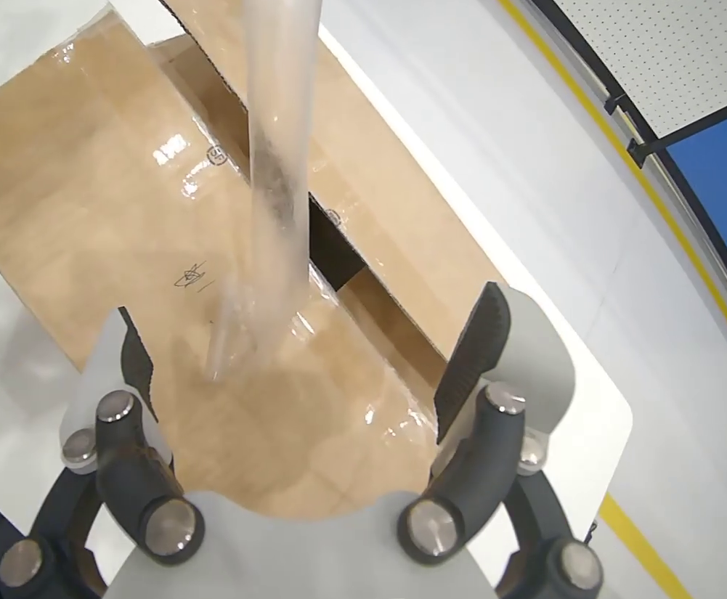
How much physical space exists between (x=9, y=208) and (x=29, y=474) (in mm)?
234

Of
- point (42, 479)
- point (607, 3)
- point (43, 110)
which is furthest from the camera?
point (607, 3)

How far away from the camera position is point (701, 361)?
1.889 m

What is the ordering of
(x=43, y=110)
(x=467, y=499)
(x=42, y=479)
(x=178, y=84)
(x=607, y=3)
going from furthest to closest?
(x=607, y=3), (x=42, y=479), (x=178, y=84), (x=43, y=110), (x=467, y=499)

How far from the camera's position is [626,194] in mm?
1878

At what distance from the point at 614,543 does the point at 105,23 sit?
75.94 inches

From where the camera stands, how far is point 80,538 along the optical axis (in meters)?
0.068

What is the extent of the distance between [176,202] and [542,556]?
0.181 meters

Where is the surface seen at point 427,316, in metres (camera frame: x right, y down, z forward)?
(0.034, 0.012, 0.200)

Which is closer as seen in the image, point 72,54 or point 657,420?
point 72,54

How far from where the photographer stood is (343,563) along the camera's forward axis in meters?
0.055

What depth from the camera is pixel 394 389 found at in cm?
19.4

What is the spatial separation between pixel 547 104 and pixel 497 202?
75.6 cm

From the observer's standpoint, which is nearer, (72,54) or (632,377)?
(72,54)

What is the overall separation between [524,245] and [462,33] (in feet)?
3.451

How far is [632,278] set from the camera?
1.749 metres

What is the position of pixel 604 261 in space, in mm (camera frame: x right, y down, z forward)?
(1090, -156, 1674)

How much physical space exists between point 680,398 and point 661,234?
840 mm

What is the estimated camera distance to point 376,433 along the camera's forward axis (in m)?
0.187

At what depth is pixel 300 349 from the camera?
0.585 ft

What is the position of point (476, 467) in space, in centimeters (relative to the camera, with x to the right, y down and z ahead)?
(2.1, 3.3, 7.1)

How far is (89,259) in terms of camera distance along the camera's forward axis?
147 mm
